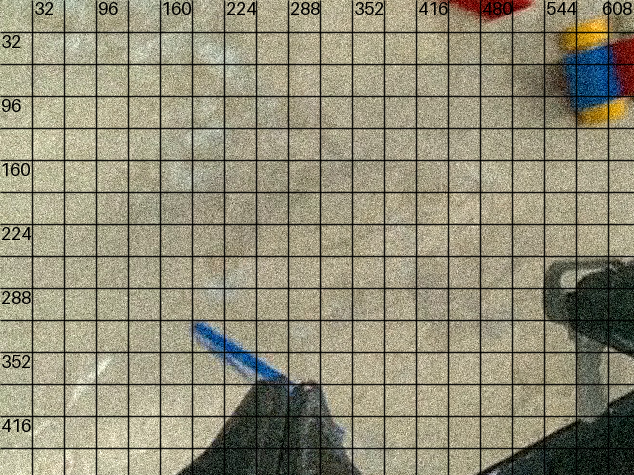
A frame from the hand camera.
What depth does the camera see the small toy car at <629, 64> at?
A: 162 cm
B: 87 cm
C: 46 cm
C: 46 cm
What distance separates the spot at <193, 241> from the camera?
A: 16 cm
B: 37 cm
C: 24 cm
B: 37 cm
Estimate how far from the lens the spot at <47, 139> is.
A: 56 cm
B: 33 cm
B: 33 cm
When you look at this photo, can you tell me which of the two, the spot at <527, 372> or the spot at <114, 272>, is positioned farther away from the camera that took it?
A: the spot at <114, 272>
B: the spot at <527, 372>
B: the spot at <527, 372>
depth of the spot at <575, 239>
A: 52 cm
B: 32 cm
A: 52 cm
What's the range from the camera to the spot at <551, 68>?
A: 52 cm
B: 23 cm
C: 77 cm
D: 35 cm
A: 52 cm
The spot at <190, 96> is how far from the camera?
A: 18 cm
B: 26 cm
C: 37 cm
C: 37 cm
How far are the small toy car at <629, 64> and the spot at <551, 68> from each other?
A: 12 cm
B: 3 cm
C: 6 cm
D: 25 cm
C: 6 cm
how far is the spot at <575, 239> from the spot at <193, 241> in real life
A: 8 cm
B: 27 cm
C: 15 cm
B: 27 cm
